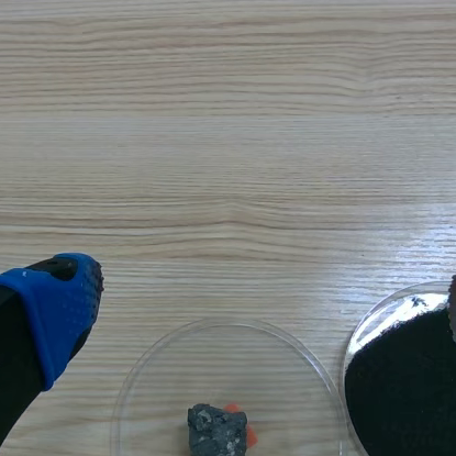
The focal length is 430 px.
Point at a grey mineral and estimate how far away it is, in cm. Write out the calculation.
Position in the image: (218, 438)
Opposite edges: (189, 440), (246, 440)
Apparent span = 246 - 189 = 57 px
Real span ≈ 2.2 cm
Distance from the camera = focal length * real span / apparent span = 430 * 2.2 / 57 = 16.6 cm
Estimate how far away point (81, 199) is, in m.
0.23
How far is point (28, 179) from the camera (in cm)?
23.7
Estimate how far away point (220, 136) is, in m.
0.24
